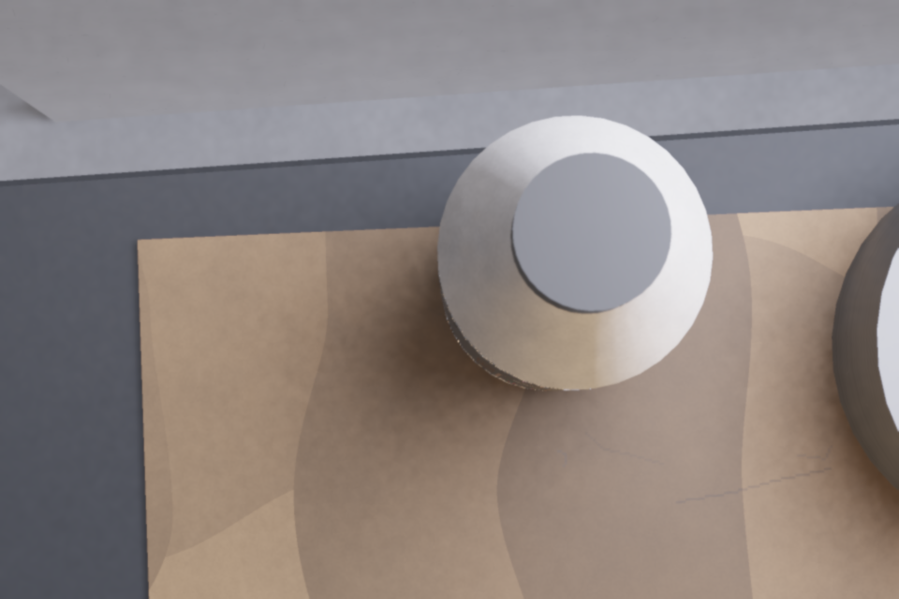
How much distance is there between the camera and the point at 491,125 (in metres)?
1.361

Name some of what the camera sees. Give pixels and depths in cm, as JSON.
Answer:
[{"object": "bottle", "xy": [572, 255], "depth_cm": 30.1}]

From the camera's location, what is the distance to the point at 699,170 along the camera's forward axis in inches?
17.71

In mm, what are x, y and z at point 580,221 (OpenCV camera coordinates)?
(25, -15, 301)

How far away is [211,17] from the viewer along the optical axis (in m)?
1.037

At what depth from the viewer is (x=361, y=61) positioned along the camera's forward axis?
3.947 ft

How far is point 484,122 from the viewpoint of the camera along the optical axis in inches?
53.57

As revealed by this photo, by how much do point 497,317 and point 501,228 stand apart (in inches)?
0.80

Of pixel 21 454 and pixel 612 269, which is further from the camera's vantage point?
pixel 21 454

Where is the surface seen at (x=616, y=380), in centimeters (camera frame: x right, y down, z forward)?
(3.6, 1.7, 34.3)

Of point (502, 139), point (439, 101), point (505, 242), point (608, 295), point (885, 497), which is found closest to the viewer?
point (608, 295)

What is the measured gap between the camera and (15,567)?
1.455ft

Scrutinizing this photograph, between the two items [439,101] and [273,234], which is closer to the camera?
[273,234]

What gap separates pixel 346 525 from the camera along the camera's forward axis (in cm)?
44.2

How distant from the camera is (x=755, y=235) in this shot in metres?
0.446

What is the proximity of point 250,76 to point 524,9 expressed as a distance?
25.6 centimetres

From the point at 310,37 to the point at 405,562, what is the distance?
725 mm

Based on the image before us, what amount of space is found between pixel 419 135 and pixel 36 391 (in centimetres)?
93.3
